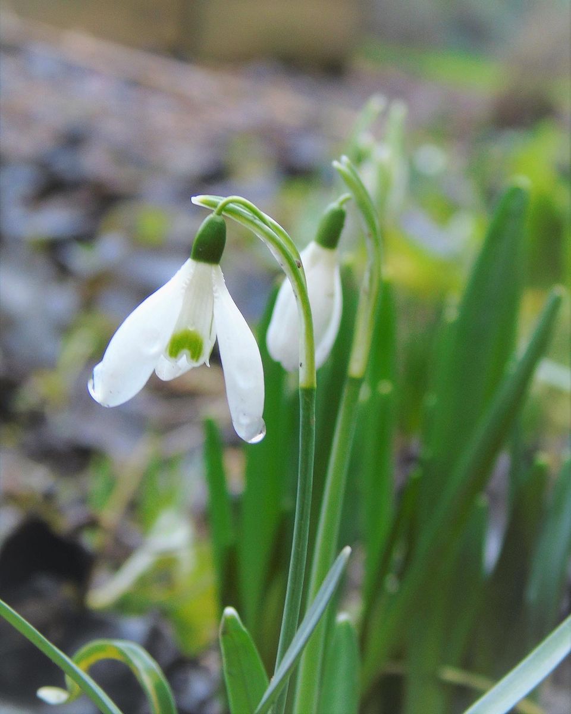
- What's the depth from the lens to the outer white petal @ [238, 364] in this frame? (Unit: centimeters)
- 12.1 cm
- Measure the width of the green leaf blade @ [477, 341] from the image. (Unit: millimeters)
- 11 mm
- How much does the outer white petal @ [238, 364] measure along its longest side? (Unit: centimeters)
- 1.9 cm
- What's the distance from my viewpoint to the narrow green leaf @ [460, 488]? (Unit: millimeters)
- 182 mm
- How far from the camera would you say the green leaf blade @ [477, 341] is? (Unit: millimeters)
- 189 mm
